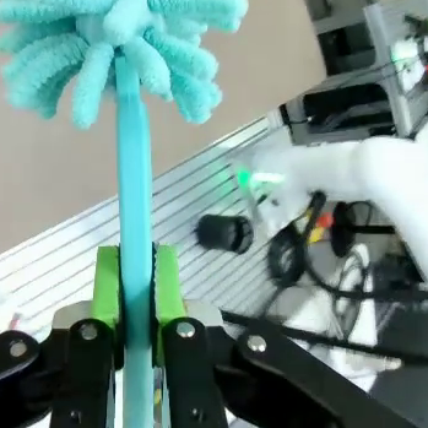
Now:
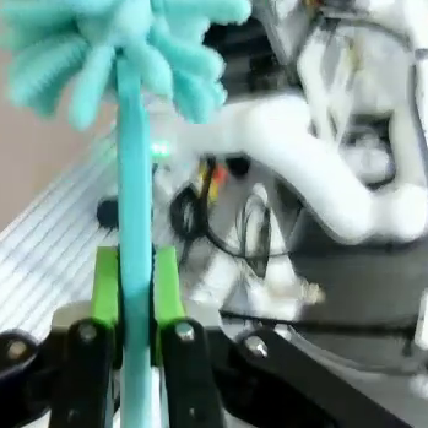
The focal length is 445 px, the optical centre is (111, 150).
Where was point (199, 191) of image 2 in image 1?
[301, 232]
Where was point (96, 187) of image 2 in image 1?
[199, 203]
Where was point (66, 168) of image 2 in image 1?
[177, 161]
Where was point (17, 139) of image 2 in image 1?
hidden
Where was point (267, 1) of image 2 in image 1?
[394, 69]
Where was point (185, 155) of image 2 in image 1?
[296, 190]
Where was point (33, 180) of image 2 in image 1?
hidden
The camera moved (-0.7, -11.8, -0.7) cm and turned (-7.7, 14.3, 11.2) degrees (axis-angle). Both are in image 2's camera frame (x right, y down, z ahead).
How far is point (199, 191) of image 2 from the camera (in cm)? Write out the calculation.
In image 1: (301, 232)
Lens distortion: too large to triangulate
Depth ~ 121.1 cm
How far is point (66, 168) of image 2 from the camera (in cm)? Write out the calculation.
In image 1: (177, 161)
Lens distortion: small
With the camera's turn undone = (177, 161) rotated by (7.7, -14.3, -11.2) degrees = (61, 99)
Parallax in y = 99 - 168 = -69 px
Pixels from centre = 99 - 150 = -51 px
Depth = (focal length * move down - pixels from centre * move ahead) / parallax = (445 * (-11.8) - (-51) * (-0.7)) / (-69) = (-5251 - 35.7) / (-69) = -5286.7 / (-69) = 76.6 cm
